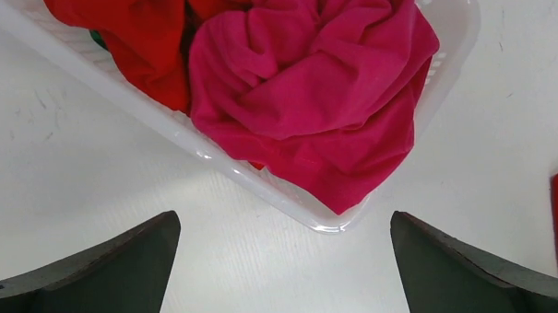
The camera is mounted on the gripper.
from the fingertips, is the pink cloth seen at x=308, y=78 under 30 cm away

Yes.

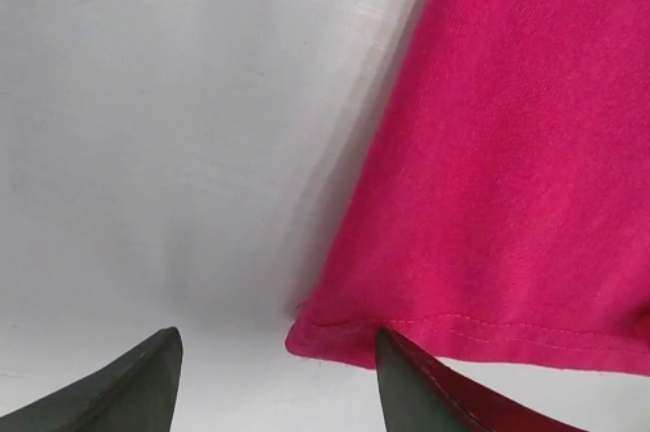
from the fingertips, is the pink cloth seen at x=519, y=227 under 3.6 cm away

No.

